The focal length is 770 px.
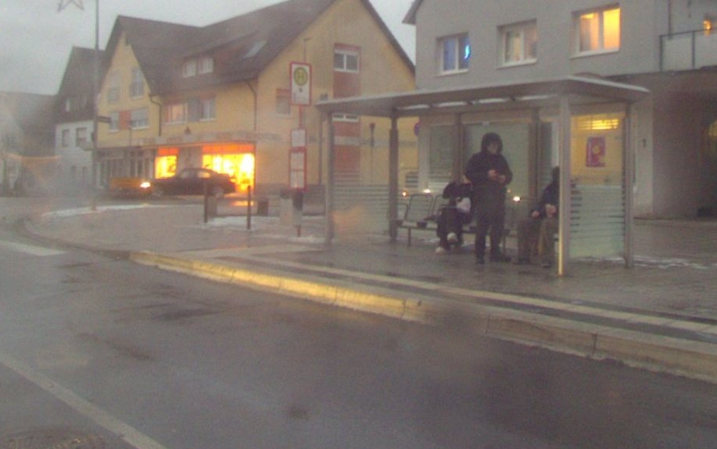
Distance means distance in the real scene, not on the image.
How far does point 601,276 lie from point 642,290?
1141 millimetres

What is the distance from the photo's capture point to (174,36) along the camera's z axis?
183 feet

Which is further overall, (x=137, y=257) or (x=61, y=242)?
(x=61, y=242)

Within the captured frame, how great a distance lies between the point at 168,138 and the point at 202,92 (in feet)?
16.4

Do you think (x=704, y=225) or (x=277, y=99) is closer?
(x=704, y=225)

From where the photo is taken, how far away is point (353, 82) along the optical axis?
1754 inches

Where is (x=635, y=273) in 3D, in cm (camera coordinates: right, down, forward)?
(353, 60, 1019)

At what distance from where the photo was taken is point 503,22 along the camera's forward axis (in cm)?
2645

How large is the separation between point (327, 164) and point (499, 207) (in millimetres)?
3188

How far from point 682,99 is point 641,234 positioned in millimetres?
14039

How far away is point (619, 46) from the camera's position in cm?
2298

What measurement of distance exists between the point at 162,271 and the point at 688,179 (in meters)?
18.2

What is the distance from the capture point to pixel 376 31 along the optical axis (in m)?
45.5

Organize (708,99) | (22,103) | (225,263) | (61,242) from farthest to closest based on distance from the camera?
(22,103)
(708,99)
(61,242)
(225,263)

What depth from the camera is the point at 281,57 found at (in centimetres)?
4129

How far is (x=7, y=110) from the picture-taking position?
73503mm

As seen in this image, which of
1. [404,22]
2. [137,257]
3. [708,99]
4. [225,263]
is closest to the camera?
[225,263]

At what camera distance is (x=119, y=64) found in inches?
2157

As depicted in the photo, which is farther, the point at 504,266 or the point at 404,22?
the point at 404,22

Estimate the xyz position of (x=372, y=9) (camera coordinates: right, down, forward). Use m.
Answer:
(0.76, -12.21, 44.63)

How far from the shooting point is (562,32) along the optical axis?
24.5 metres

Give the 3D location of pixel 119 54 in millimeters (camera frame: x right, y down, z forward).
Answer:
(-17399, -11953, 54739)

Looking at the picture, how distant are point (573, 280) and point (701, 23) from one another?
17.9 metres
